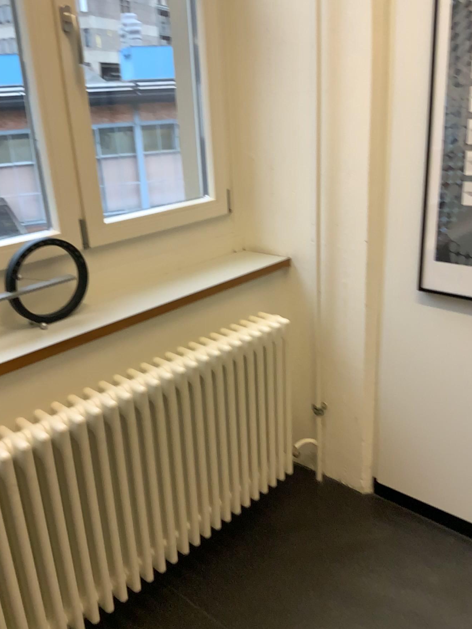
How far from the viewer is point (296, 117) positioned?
1826 mm

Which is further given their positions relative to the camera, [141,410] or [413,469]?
[413,469]

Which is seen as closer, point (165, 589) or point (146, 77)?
point (165, 589)

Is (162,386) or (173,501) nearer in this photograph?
(162,386)

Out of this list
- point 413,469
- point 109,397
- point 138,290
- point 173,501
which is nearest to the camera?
point 109,397

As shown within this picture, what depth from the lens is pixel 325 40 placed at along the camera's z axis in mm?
1679

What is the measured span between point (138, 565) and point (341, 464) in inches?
34.6

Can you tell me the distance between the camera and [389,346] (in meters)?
1.90

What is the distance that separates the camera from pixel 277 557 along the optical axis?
1877 millimetres

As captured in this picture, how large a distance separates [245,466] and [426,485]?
62 cm

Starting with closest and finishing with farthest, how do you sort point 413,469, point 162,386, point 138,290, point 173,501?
point 162,386 → point 173,501 → point 138,290 → point 413,469

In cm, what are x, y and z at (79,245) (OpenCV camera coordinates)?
(-46, -20, 167)

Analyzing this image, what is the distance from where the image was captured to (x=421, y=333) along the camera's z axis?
70.8 inches

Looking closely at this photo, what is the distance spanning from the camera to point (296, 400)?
2193 millimetres

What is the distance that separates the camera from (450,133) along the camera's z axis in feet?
5.02

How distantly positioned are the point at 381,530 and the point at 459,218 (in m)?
1.08

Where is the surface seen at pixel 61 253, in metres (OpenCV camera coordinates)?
(-0.50, -0.17, 1.62)

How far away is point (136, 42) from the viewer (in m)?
2.20

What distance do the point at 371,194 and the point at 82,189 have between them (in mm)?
870

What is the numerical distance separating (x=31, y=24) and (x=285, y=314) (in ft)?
3.97

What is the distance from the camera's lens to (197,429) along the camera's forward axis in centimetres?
171

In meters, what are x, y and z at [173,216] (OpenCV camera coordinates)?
(-0.21, -0.33, 1.93)

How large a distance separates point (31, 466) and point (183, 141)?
1336mm
